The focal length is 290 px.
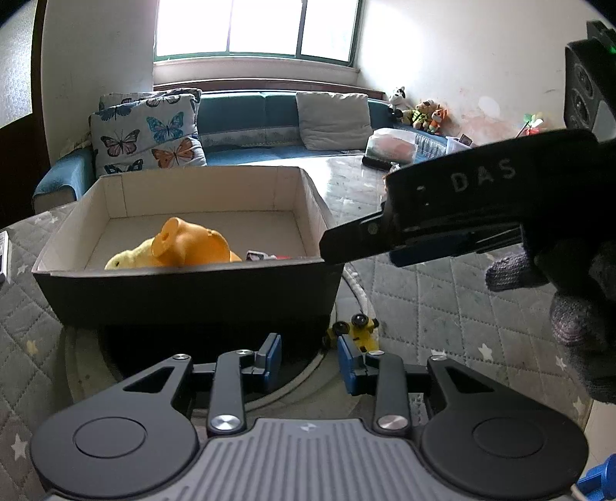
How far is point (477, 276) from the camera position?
1.126 ft

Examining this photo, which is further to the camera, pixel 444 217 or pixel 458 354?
pixel 458 354

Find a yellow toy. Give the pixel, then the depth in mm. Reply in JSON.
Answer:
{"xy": [127, 260], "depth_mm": 205}

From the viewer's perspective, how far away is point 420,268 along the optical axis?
34.0cm

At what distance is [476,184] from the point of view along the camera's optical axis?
7.4cm

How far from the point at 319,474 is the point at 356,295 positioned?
10.04 inches

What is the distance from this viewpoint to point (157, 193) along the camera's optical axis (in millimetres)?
329

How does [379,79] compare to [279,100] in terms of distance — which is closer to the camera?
[279,100]

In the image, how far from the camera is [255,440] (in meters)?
0.054

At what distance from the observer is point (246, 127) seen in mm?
1697

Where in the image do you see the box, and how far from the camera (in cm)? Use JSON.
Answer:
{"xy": [185, 297], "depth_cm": 21.0}

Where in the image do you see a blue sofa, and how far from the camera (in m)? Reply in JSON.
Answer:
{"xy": [246, 154], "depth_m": 1.621}

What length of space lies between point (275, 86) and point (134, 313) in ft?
7.553

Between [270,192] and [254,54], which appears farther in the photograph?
[254,54]

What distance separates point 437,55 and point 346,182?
2.264 meters

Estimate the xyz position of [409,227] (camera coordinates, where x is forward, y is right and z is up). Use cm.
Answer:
(9.0, 3.3, 1.5)

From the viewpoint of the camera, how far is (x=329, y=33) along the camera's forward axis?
87.43 inches

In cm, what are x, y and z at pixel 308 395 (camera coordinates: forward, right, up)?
(20.4, -0.1, -9.5)

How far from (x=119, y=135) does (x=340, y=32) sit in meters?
2.537

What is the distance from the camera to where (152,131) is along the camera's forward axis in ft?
3.944
